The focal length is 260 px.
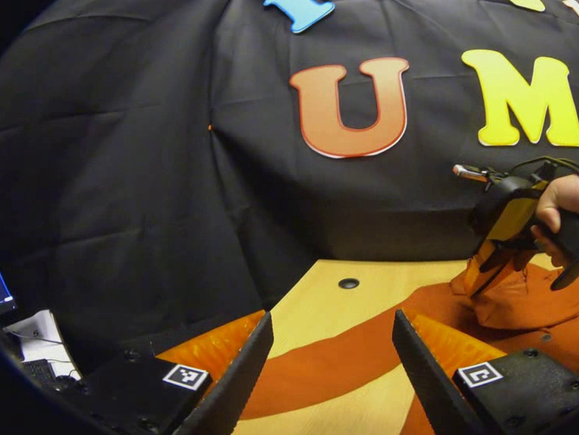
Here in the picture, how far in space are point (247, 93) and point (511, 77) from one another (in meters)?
0.723

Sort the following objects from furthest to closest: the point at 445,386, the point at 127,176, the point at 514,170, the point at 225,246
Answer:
1. the point at 225,246
2. the point at 127,176
3. the point at 514,170
4. the point at 445,386

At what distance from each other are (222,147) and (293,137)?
0.221 m

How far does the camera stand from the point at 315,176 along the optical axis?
62.7 centimetres

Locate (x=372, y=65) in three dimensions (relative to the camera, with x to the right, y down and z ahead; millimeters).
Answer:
(191, -438, 503)

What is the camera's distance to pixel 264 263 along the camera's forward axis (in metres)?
0.791

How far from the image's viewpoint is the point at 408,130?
19.89 inches

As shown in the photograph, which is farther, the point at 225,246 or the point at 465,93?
the point at 225,246

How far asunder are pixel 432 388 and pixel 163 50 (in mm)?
907

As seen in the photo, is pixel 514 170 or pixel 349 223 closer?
pixel 514 170

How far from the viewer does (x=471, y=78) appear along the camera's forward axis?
0.391m

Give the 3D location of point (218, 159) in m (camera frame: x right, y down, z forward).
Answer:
(-0.218, -0.192, 0.712)

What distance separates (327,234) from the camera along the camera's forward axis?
698 mm

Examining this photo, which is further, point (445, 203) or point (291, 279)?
point (291, 279)

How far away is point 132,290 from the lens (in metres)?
0.581

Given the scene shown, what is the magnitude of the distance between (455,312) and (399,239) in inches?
11.21

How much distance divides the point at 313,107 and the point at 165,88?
44.0 centimetres

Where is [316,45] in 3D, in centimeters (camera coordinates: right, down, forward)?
(4.7, -55.2, 55.5)

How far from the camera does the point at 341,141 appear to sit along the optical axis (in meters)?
0.583

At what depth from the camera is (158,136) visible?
59.3 centimetres

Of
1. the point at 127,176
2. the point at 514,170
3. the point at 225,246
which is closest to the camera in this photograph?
the point at 514,170

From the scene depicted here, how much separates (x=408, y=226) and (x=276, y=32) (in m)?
0.778

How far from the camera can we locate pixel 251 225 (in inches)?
29.80
